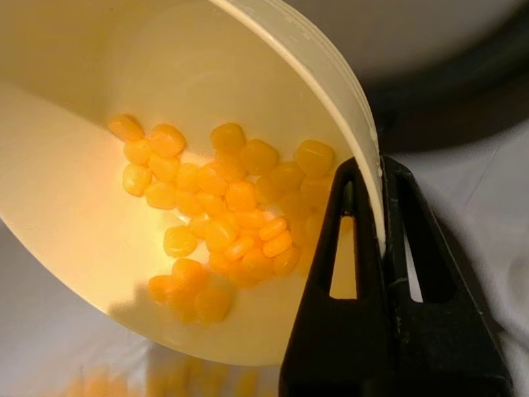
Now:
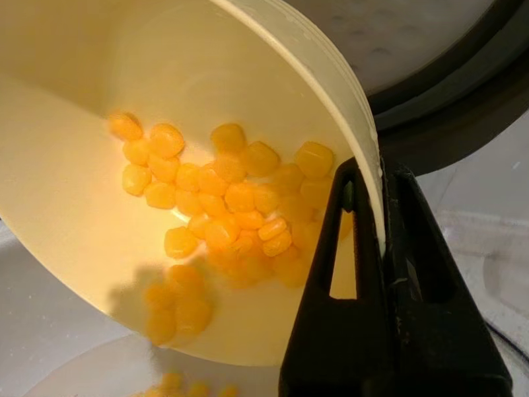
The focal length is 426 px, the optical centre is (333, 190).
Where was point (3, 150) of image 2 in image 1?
moved
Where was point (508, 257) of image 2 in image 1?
out of view
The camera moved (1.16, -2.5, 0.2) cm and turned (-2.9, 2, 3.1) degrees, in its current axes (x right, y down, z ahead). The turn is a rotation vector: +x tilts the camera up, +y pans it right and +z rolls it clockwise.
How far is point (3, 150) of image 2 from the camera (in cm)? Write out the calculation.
Same point in image 1: it moved, so can't triangulate
Depth by eye ≈ 15.8 cm
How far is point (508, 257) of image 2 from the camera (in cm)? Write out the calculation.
Same point in image 1: out of view, so can't triangulate
Depth by eye ≈ 42.1 cm
